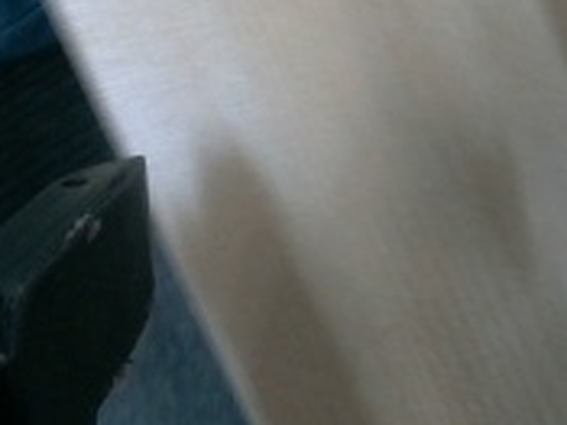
How far do you reckon the spot at pixel (267, 147) is from the spot at pixel (270, 238)?
a. 31 mm b. 112 mm c. 59 mm d. 17 mm
d

Which object, the spot at pixel (238, 121) or the spot at pixel (37, 222), has more distance to the camera?
a. the spot at pixel (238, 121) b. the spot at pixel (37, 222)
a

How far is the spot at pixel (400, 287) from the spot at pixel (238, 121)?
a. 42 mm b. 13 mm c. 77 mm d. 23 mm
a

Range to the spot at pixel (458, 397)?
a. 69 mm b. 133 mm
b

How long would a straight line from the spot at pixel (552, 254) to the spot at pixel (37, 222) be?
a. 92 mm b. 46 mm
a

Estimate depth: the spot at pixel (270, 238).
a. 259 mm b. 130 mm c. 65 mm d. 518 mm
b

What's the range from the camera to the spot at pixel (552, 254)?
a. 64 mm b. 32 mm c. 129 mm d. 260 mm
c

Estimate the camera's range to the spot at pixel (400, 287).
a. 27 mm b. 286 mm c. 60 mm d. 130 mm
d

